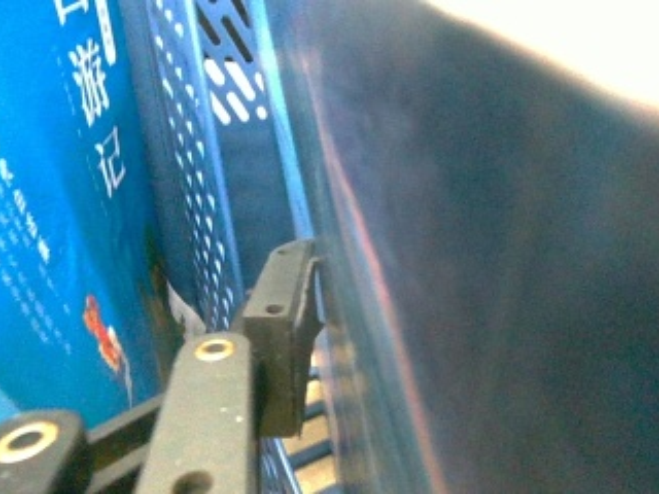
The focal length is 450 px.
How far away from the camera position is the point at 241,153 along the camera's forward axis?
26.8 cm

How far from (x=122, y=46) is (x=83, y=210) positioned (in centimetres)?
9.3

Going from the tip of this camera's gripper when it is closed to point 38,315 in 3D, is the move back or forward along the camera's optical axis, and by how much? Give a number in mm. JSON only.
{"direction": "back", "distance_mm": 21}

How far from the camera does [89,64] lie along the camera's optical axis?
0.160m

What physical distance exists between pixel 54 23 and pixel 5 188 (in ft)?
0.221

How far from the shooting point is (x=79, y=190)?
137mm

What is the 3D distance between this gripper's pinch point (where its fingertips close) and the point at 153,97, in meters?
0.156

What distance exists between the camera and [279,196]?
292mm

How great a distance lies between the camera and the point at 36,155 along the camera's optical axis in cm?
11.1

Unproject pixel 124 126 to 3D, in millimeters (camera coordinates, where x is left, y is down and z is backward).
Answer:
(89, -53, -198)

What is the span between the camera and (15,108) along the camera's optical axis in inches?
4.04

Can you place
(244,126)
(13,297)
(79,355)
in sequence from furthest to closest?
(244,126), (79,355), (13,297)

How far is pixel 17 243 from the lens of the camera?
0.296 feet

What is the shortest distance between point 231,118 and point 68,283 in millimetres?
161

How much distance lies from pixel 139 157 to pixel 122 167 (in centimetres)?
2.7

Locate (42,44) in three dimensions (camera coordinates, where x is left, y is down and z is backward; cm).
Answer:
(7.3, -5.2, -11.5)

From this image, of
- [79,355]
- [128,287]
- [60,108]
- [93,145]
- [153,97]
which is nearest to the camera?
[79,355]

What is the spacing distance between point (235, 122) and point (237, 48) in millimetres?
40

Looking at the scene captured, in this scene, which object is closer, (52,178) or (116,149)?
(52,178)

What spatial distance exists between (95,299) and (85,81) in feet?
0.256

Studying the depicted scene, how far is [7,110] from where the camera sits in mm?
98

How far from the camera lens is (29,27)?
0.108 m

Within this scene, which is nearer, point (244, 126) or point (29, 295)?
point (29, 295)

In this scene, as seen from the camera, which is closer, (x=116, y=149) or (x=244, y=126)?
(x=116, y=149)

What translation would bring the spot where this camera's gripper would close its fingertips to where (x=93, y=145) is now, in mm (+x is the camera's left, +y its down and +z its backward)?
(98, -44, -50)

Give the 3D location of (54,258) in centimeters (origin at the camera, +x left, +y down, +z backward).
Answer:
(6.6, 0.3, -10.9)
